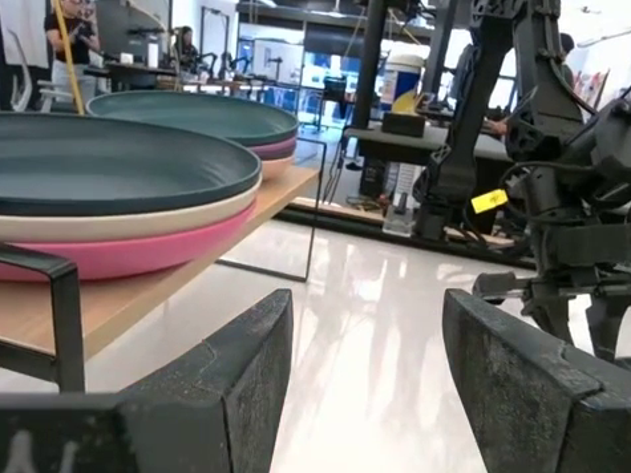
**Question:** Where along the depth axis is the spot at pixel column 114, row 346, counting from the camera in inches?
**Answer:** 16 inches.

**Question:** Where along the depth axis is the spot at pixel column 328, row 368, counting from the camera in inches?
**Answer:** 16 inches.

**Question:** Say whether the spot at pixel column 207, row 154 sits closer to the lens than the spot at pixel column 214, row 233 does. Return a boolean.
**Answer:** False

